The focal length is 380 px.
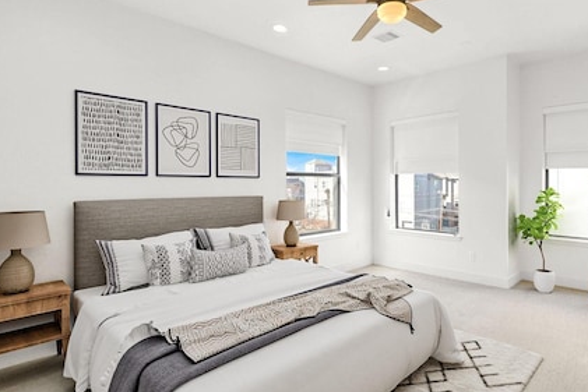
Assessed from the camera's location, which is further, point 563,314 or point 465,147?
point 465,147

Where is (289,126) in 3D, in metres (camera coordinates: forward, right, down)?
(4.89, -0.02, -0.91)

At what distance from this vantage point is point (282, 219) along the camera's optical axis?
175 inches

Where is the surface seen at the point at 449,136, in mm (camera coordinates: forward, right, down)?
(4990, 2198, -851)

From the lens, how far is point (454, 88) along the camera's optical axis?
4.79 m

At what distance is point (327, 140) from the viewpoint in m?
5.31

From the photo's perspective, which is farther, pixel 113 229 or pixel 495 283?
pixel 495 283

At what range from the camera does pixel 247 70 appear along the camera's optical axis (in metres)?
4.38

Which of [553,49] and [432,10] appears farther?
[553,49]

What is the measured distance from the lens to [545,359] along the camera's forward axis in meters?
2.65

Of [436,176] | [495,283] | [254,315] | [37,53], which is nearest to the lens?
[254,315]

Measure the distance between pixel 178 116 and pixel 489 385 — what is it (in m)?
3.47

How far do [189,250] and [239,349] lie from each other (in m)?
1.57

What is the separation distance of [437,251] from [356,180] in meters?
1.59

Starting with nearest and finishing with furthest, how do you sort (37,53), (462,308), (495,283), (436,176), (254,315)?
(254,315), (37,53), (462,308), (495,283), (436,176)

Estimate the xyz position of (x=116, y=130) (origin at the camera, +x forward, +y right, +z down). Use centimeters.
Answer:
(352, -149, -58)

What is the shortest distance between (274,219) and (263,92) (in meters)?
1.53

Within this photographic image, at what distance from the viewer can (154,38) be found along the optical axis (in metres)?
3.71

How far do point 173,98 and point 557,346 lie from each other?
4074 millimetres

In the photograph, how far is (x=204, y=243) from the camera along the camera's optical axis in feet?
11.8

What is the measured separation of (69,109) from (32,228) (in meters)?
1.01

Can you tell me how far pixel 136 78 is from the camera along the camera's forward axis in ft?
11.9

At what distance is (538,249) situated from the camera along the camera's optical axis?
14.8 feet
